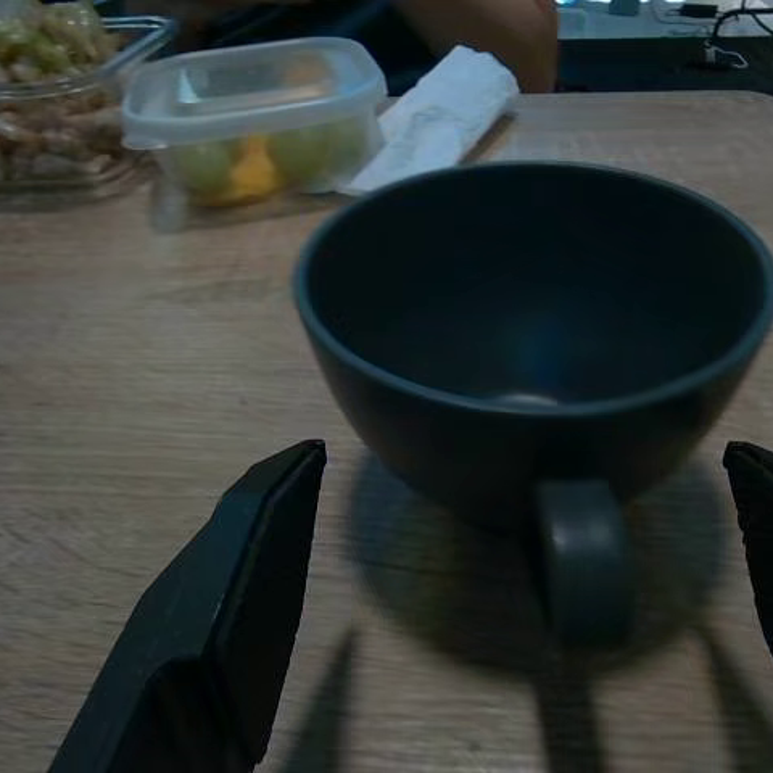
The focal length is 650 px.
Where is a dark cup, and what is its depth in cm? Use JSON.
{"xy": [535, 314], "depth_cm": 18.3}
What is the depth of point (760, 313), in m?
0.119
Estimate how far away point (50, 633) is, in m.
0.150
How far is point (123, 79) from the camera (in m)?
0.322
